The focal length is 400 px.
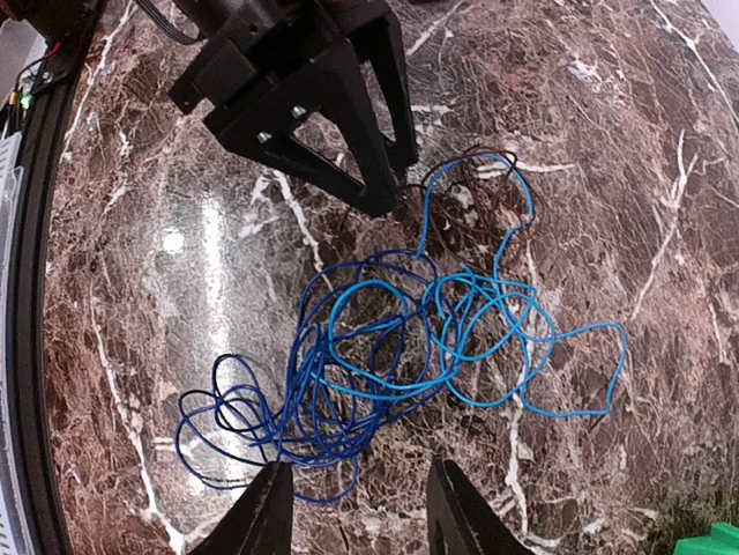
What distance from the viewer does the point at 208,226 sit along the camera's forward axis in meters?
0.25

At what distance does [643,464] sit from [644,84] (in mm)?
285

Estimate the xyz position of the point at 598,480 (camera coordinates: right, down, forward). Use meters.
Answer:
(0.144, 0.121, 0.187)

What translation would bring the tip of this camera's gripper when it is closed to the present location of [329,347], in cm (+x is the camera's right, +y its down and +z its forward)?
(-1.4, -1.9, 9.2)

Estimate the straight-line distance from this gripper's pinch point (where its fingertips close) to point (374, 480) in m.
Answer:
0.13

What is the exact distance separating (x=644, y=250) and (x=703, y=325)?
7.0 cm

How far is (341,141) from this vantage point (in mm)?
251

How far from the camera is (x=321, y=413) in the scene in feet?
0.70

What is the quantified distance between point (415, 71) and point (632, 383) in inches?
10.07

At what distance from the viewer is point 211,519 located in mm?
205

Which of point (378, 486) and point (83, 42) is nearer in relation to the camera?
point (378, 486)

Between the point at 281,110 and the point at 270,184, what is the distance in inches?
4.56

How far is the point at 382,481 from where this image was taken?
0.664 ft

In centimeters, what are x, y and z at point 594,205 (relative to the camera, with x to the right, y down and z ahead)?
(15.3, -4.7, 22.3)

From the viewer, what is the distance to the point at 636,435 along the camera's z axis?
0.19 meters

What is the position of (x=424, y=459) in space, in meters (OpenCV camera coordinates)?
(0.036, 0.101, 0.203)

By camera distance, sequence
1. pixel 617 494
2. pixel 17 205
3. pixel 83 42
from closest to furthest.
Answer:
pixel 617 494 < pixel 17 205 < pixel 83 42

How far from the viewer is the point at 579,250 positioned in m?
0.22

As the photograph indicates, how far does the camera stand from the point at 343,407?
21.4cm

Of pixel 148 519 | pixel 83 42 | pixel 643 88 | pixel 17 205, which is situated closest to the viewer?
pixel 148 519

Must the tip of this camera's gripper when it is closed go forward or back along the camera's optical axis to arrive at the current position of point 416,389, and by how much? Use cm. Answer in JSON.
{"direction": "forward", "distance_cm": 11.4}

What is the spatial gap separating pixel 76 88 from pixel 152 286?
258 millimetres

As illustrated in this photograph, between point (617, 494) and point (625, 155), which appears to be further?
point (625, 155)

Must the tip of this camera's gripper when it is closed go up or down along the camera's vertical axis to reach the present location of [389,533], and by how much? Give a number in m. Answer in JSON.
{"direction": "down", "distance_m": 0.094}

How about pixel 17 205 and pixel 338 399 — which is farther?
pixel 17 205

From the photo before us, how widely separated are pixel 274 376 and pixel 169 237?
120 mm

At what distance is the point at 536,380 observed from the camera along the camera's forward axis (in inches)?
8.08
